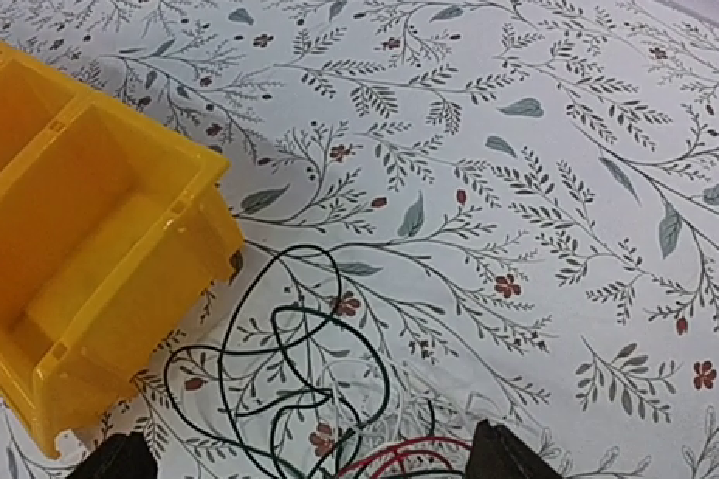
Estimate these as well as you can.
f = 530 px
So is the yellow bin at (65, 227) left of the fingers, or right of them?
Left
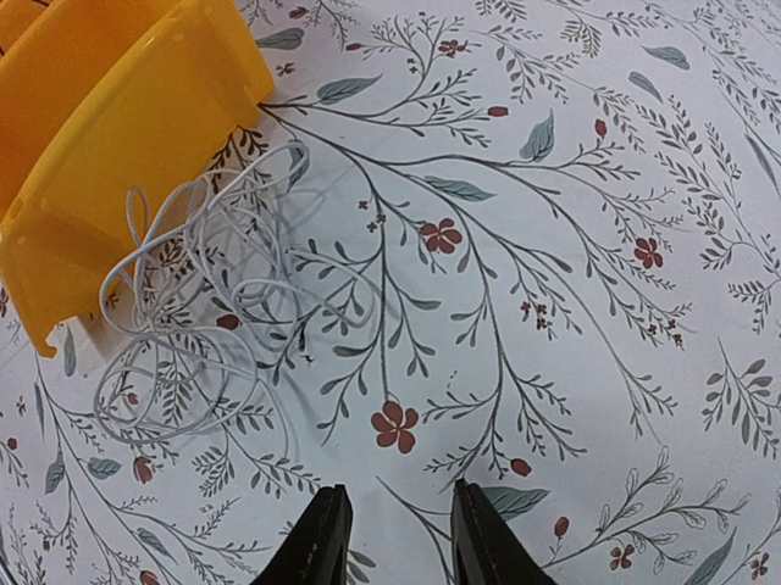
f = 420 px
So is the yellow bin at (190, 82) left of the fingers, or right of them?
Left
